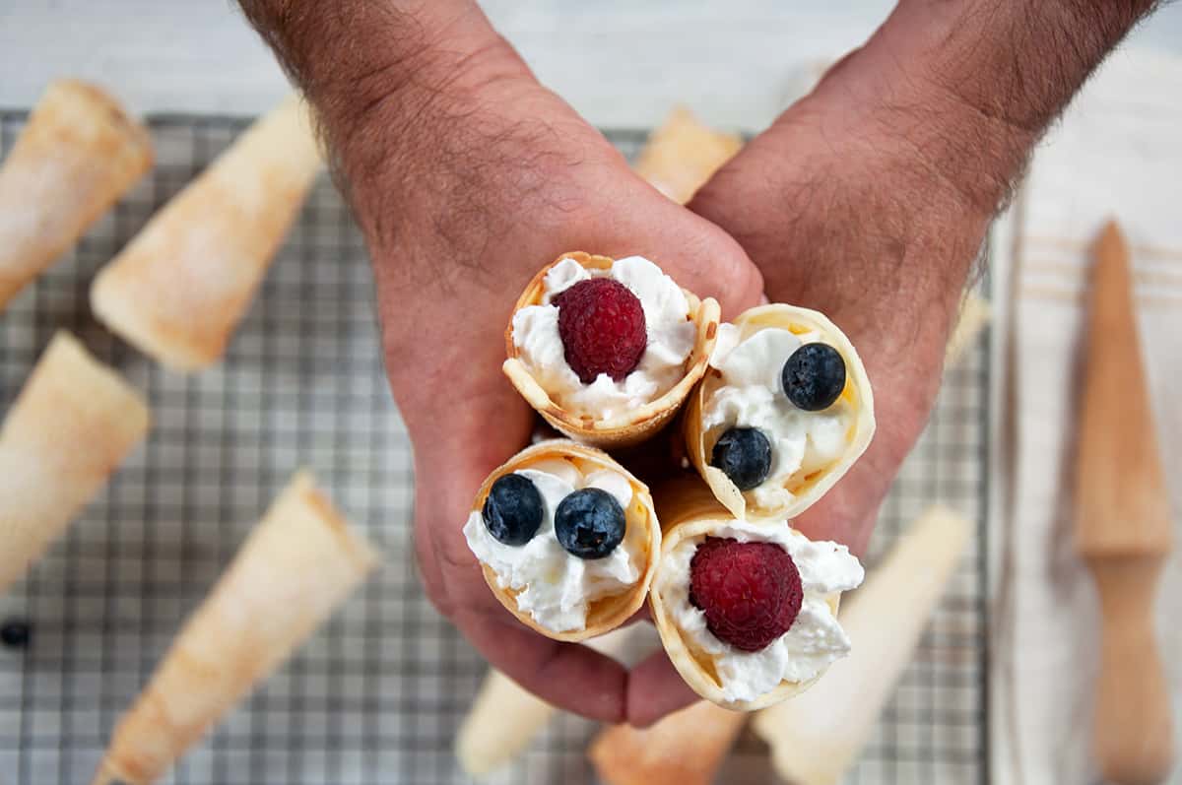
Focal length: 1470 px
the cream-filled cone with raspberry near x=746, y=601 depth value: 28.3 centimeters
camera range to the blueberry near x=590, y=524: 28.3 centimeters
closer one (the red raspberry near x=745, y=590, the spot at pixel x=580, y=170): the red raspberry near x=745, y=590
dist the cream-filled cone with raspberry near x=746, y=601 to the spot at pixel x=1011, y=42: 16.8 centimeters
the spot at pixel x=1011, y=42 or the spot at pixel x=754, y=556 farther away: the spot at pixel x=1011, y=42
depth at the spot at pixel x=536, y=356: 30.0 centimeters
